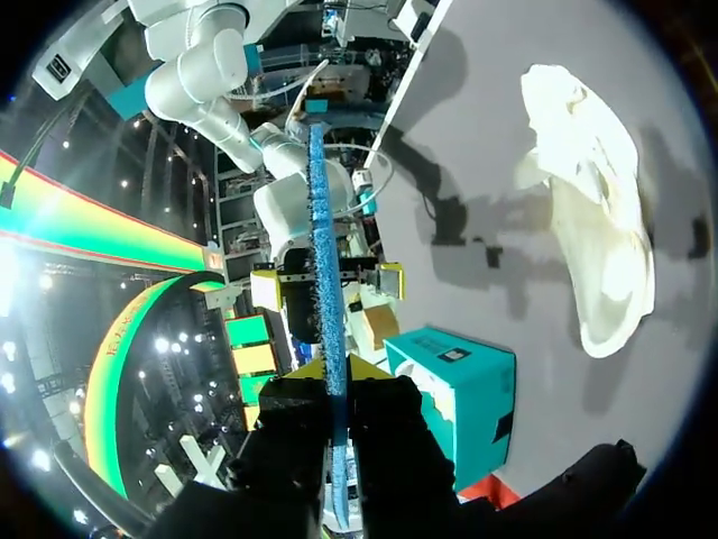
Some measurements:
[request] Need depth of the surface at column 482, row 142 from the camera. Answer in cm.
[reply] 30.5 cm.
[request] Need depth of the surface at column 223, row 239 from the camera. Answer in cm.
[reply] 210.3 cm.
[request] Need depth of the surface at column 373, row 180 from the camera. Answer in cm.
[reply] 88.8 cm.
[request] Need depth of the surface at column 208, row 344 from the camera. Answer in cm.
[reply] 514.9 cm.
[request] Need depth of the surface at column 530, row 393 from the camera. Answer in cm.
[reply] 27.8 cm.
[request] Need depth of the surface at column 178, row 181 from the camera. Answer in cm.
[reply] 460.2 cm.
